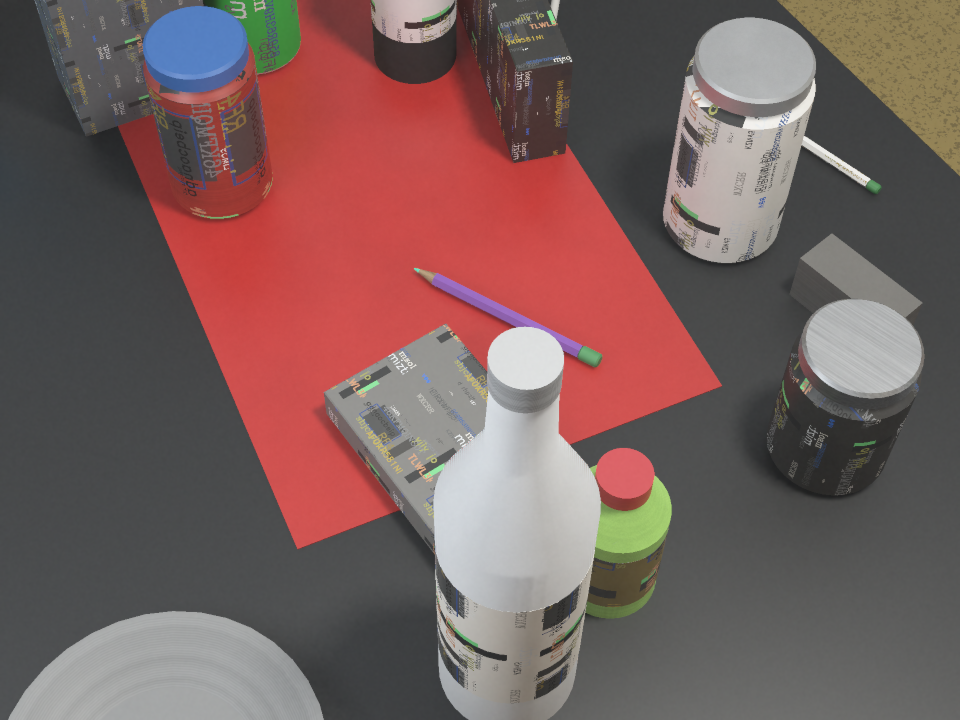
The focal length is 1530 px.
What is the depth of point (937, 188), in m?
1.047
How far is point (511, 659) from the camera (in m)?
0.745
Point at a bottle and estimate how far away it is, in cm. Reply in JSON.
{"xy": [627, 534], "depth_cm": 79.3}
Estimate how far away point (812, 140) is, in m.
1.071
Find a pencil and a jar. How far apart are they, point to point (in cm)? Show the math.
Pencil: at (509, 315), depth ≈ 97.0 cm
Jar: at (738, 138), depth ≈ 90.4 cm
Offset in the image plane ≈ 16.9 cm
Depth offset = 97.0 − 90.4 = 6.6 cm
Straight-line distance = √(offset in the image plane² + depth offset²) = √(16.9² + 6.6²) = 18.1 cm
